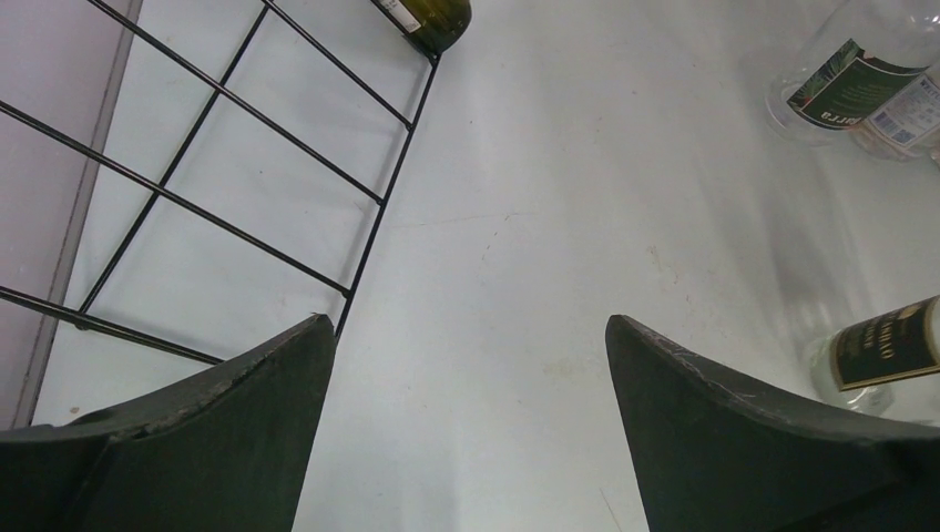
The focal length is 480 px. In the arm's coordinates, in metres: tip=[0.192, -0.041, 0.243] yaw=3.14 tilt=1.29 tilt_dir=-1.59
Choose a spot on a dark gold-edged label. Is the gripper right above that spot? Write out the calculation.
Dark gold-edged label: at (882, 354)
Spot straight below the gripper: (450, 411)
Offset right in the picture ≈ 0.305 m
Offset up in the picture ≈ 0.030 m
Picture right, in the arm's axes = (cos(yaw), sin(yaw)) = (cos(3.14), sin(3.14)) = (-1.000, 0.002)
Picture up, in the arm's axes = (-sin(yaw), cos(yaw)) = (-0.002, -1.000)
Move = offset right × picture right + offset up × picture up = 0.305 × (-1.000, 0.002) + 0.030 × (-0.002, -1.000) = (-0.305, -0.029) m
Target = tip + move = (0.192, -0.041) + (-0.305, -0.029) = (-0.113, -0.070) m
Length of the move = √((-0.305)² + (-0.029)²) = 0.306 m
Lined up (within 0.02 m)? 0.306 ≥ 0.02, so no
